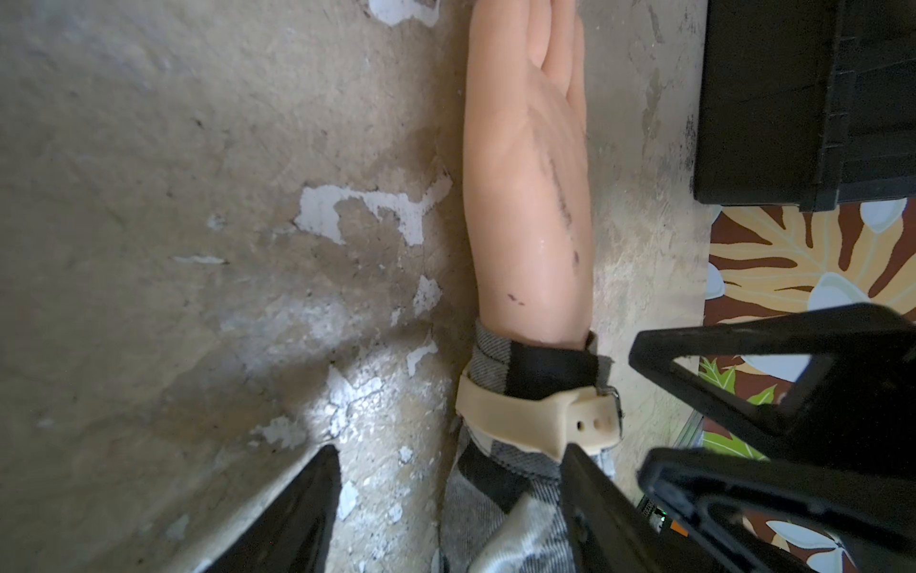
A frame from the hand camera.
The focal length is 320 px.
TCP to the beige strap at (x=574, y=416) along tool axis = 12 millimetres.
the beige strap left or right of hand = Right.
